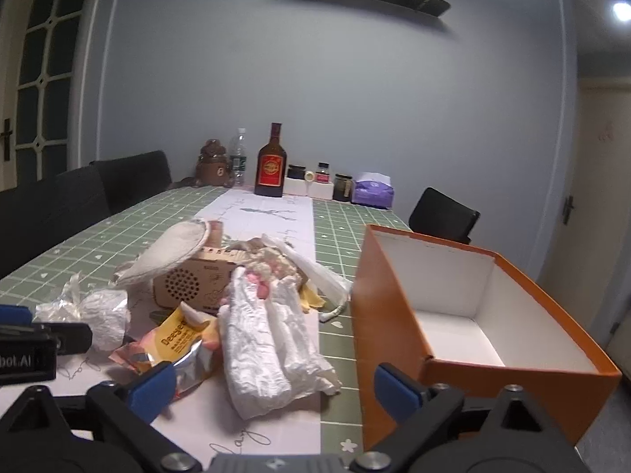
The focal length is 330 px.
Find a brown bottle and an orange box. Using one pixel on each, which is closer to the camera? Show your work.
Brown bottle: at (271, 157), depth ≈ 104.0 cm
Orange box: at (445, 310), depth ≈ 46.5 cm
Comparison: 46.5 < 104.0
Closer: orange box
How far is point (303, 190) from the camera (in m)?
1.16
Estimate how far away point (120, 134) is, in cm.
119.7
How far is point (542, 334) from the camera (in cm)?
28.5
